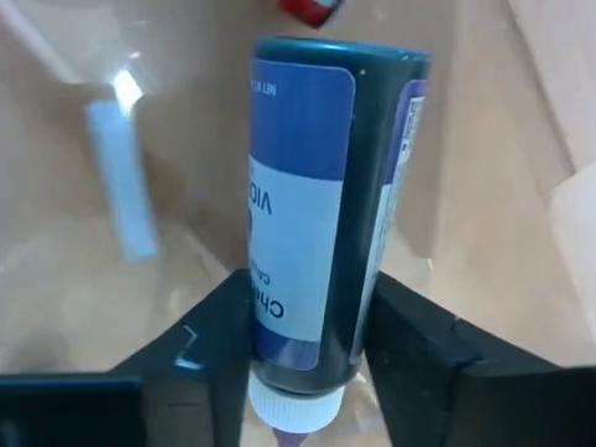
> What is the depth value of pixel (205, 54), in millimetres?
I'd say 99 millimetres.
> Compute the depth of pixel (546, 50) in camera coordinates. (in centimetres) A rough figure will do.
Depth: 12 centimetres.
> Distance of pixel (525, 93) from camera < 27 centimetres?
Yes.
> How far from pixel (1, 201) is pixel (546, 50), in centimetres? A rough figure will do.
It comes to 16 centimetres.
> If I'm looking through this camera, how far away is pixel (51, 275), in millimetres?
Depth: 118 millimetres.
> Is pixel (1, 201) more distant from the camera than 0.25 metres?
No.
